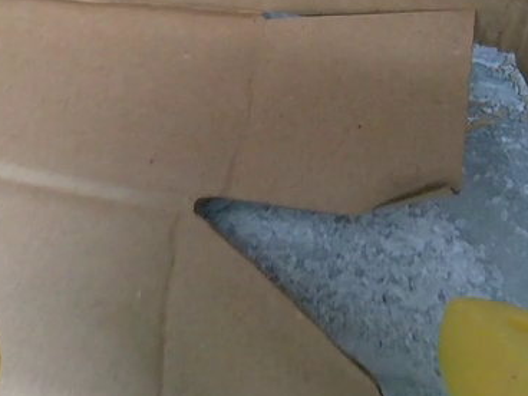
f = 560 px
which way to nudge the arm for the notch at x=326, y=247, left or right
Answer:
Right
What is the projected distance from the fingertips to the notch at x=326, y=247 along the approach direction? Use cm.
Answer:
3.6cm
